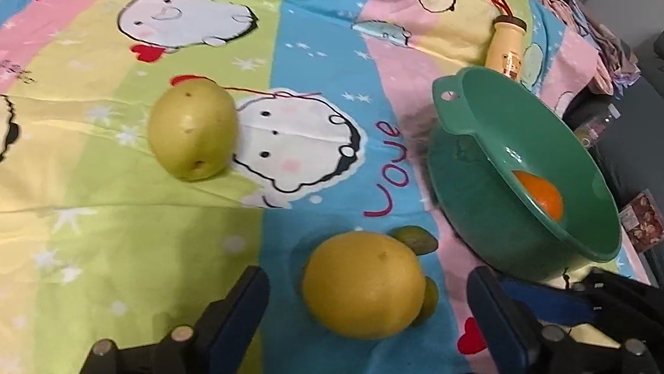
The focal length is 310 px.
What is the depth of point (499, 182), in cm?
17.3
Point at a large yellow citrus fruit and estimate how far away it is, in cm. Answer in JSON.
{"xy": [364, 282], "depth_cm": 11.9}
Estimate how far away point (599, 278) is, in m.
0.14
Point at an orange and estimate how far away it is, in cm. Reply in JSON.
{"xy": [541, 190], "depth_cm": 21.7}
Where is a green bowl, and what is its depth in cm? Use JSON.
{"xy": [496, 129], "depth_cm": 31.4}
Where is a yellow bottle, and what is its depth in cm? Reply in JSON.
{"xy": [504, 56], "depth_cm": 46.7}
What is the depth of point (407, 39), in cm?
48.2
